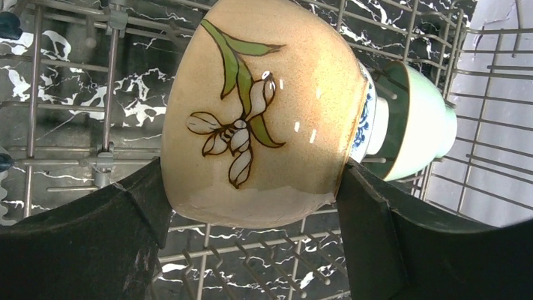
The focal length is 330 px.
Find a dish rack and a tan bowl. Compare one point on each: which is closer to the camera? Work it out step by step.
Dish rack: at (289, 258), depth ≈ 40.2 cm
Tan bowl: at (267, 97), depth ≈ 11.1 cm
Depths: 11.1 < 40.2
Closer to the camera: tan bowl
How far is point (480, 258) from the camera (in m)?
0.049
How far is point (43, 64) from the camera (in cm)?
23.3
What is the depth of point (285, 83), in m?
0.112
